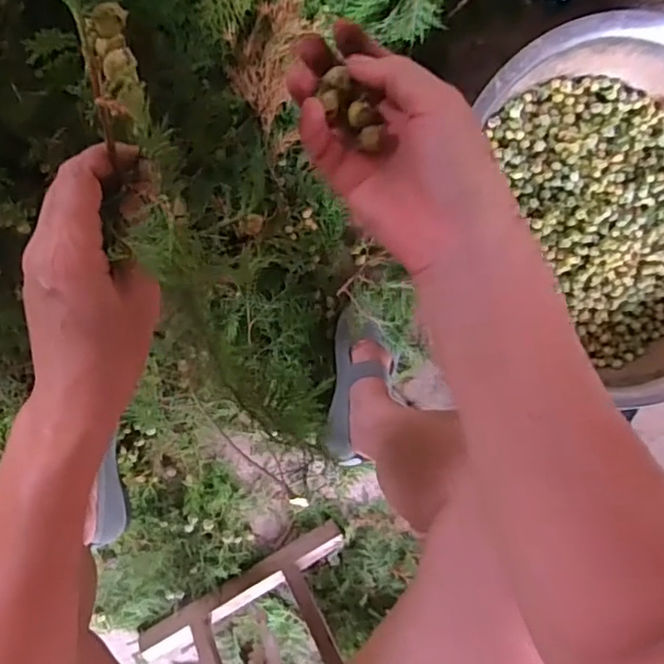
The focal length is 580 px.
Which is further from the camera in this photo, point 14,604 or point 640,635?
point 640,635

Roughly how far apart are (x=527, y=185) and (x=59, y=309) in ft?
2.12

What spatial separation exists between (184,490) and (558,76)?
72.0cm

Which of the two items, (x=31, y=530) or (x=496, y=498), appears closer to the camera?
(x=31, y=530)

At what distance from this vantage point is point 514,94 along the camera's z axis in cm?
77.3

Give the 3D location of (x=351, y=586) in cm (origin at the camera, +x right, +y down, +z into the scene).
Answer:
(2.3, 35.5, 81.4)

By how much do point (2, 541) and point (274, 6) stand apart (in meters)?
0.57

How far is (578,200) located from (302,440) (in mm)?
462

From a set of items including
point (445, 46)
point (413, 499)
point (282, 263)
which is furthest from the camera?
point (445, 46)

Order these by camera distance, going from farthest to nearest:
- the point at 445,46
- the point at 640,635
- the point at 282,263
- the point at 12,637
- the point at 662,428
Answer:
the point at 662,428 > the point at 445,46 > the point at 282,263 > the point at 640,635 > the point at 12,637

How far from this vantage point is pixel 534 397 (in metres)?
0.28

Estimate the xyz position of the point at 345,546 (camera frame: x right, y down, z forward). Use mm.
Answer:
(15, 303, 824)

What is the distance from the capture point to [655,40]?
29.23 inches

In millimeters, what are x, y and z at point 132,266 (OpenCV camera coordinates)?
(-97, -32, 271)

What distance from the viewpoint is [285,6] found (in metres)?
0.61

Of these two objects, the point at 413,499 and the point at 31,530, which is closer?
the point at 31,530

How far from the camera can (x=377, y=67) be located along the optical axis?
0.29 metres

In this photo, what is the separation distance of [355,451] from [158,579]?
1.097 feet

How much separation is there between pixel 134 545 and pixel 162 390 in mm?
224

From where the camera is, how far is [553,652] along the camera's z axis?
30.9 centimetres

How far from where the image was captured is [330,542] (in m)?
0.81

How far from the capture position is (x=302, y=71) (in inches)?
11.75

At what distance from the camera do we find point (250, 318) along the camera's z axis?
29.68 inches
